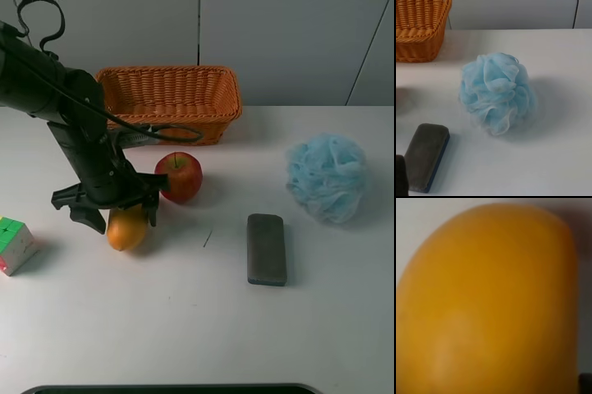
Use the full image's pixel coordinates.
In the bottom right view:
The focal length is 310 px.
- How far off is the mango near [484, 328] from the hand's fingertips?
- 2 in
